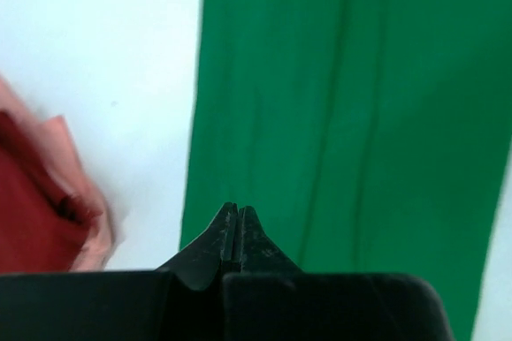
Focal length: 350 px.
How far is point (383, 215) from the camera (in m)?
0.255
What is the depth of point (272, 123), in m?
0.275
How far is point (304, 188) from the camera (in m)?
0.272
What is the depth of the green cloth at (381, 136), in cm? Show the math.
Actual span: about 23.1 cm
Opposite edges: (195, 107), (506, 156)
Apparent span = sqrt((506 - 195)^2 + (156 - 107)^2) = 315 px
Depth = focal length * actual span / apparent span = 350 * 23.1 / 315 = 25.7 cm
